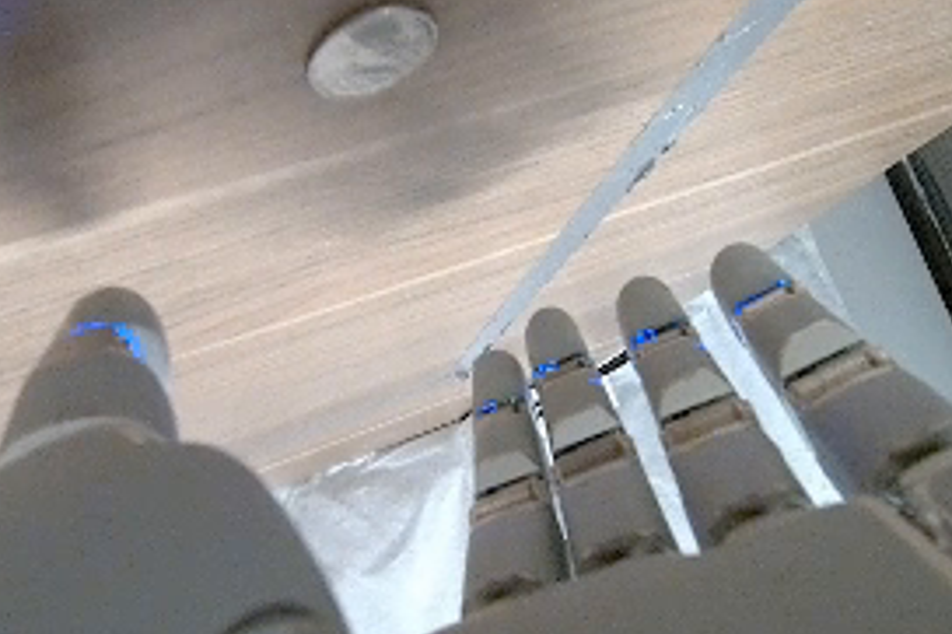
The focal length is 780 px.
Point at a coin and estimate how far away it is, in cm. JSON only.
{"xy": [372, 43], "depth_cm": 13.2}
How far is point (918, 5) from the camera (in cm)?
21.3
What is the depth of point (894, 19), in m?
0.214
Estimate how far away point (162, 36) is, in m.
0.112
